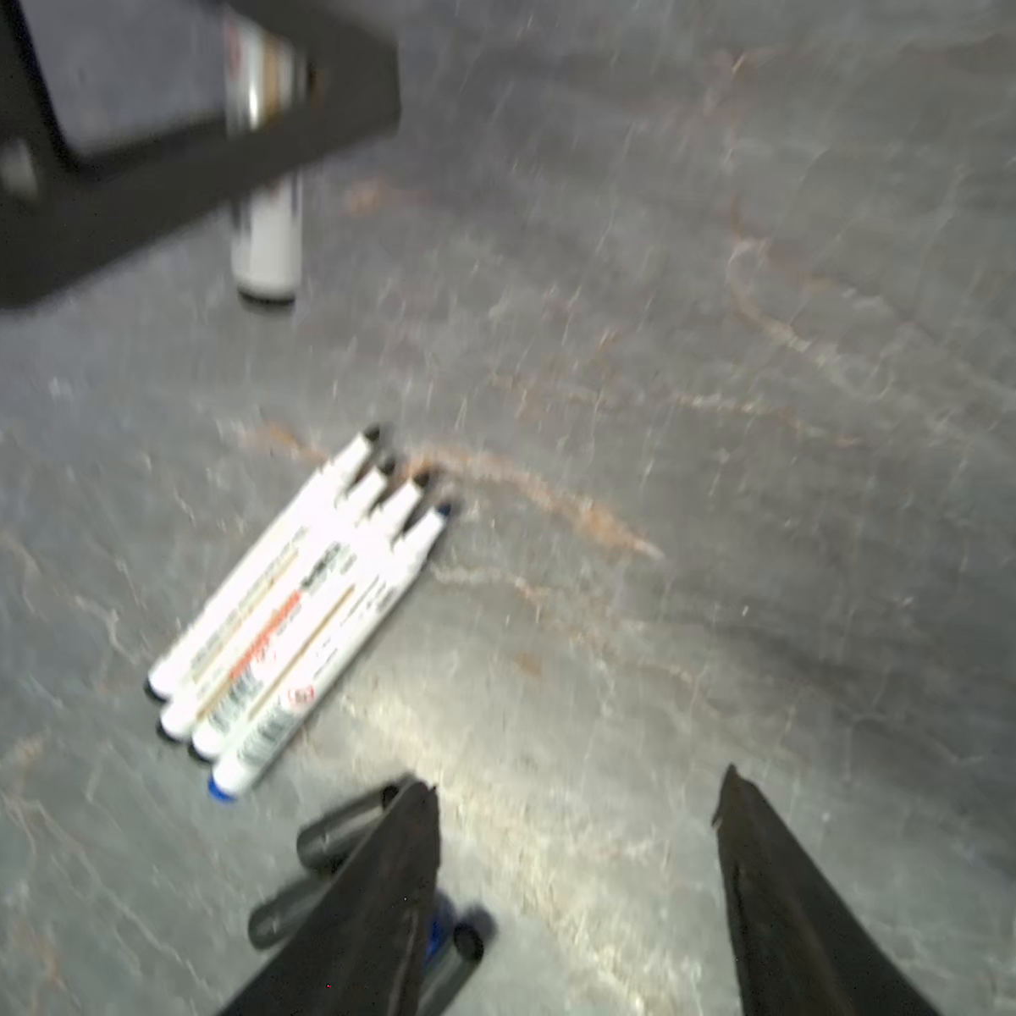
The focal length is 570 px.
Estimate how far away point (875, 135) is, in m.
0.19
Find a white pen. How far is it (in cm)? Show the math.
Location: (272, 725)
Opposite edges: (214, 796), (449, 506)
Size in the image = √((449 - 214)² + (796 - 506)²) = 373 px
True size ≈ 12.3 cm
Depth = focal length · true size / size in the image = 570 · 12.3 / 373 = 18.8 cm
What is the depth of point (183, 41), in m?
0.28
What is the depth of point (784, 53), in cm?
20.1
